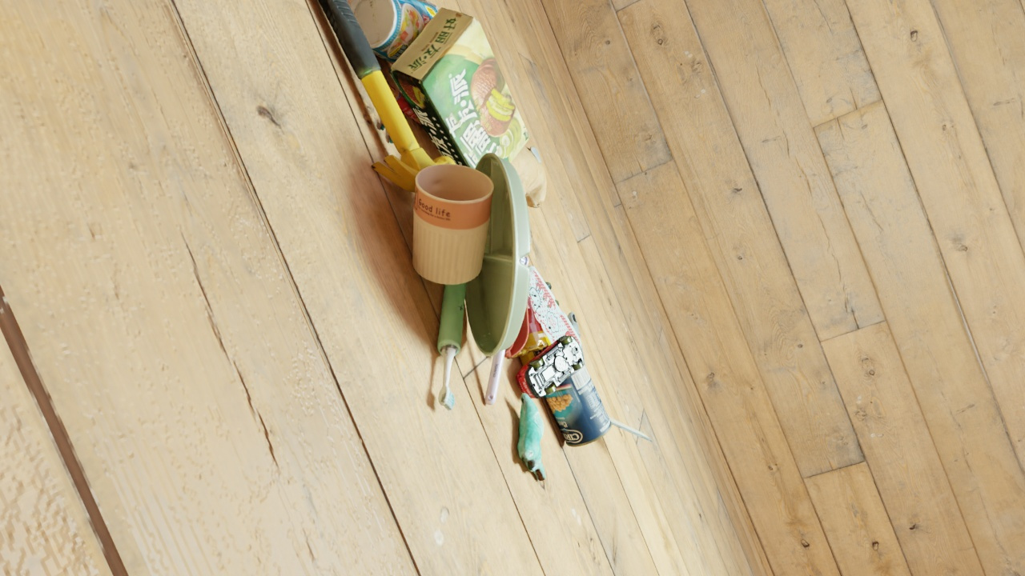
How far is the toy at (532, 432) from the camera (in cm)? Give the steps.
Edges: (528, 396), (530, 471)
True span parallel to the image plane ≈ 9.6 cm
Apparent span = √((530 - 528)² + (471 - 396)²) = 75 px
Focal length ≈ 730 px
Distance = focal length · true span / apparent span = 730 · 9.6 / 75 = 93.4 cm
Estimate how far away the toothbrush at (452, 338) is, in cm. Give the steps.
Edges: (456, 284), (443, 405)
True span parallel to the image plane ≈ 13.5 cm
Apparent span = √((456 - 443)² + (405 - 284)²) = 122 px
Distance = focal length · true span / apparent span = 730 · 13.5 / 122 = 80.8 cm
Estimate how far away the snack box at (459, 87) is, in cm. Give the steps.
Edges: (443, 8), (509, 161)
True span parallel to the image plane ≈ 22.4 cm
Apparent span = √((509 - 443)² + (161 - 8)²) = 167 px
Distance = focal length · true span / apparent span = 730 · 22.4 / 167 = 97.9 cm
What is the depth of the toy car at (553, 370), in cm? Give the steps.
Edges: (521, 391), (580, 345)
True span parallel to the image plane ≈ 10.3 cm
Apparent span = √((580 - 521)² + (391 - 345)²) = 75 px
Distance = focal length · true span / apparent span = 730 · 10.3 / 75 = 100.3 cm
